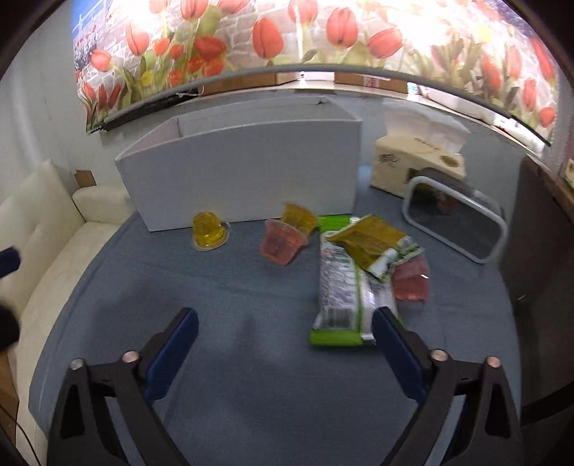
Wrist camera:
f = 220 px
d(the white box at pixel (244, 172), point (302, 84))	15.1 in.
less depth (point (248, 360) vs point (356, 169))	Point (248, 360).
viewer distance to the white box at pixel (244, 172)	8.6 in.
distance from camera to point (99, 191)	27.8 in.
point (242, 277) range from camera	8.3 in.
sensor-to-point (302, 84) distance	16.7 in.
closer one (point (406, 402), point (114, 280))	Point (406, 402).
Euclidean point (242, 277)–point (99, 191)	38.1 in.
